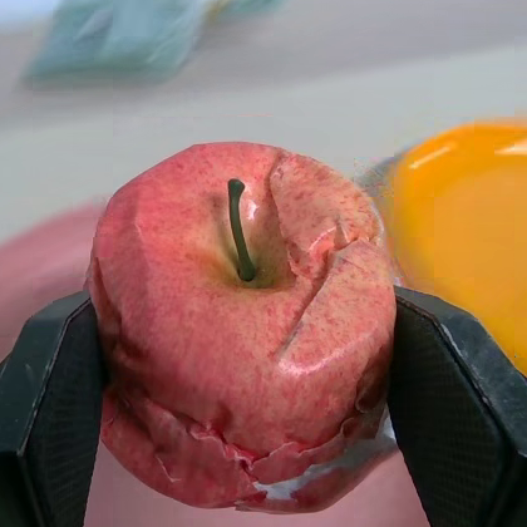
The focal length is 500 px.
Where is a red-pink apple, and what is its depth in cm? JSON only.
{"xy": [242, 333], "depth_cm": 7.5}
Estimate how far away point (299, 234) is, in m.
0.09
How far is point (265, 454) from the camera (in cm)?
7.7
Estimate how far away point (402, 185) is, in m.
0.25
